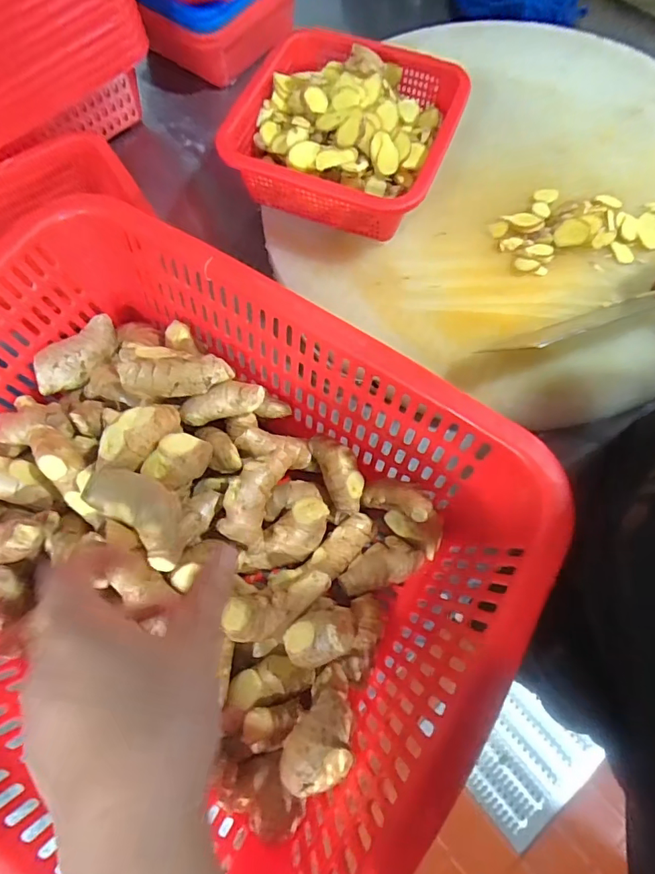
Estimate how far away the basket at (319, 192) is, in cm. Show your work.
Edges: (236, 101), (442, 163)
Actual size: about 19.4 cm
Apparent size = sqrt((442 - 236)^2 + (163 - 101)^2) = 215 px
Focal length: about 490 px
Depth = focal length * actual size / apparent size = 490 * 19.4 / 215 = 44.2 cm
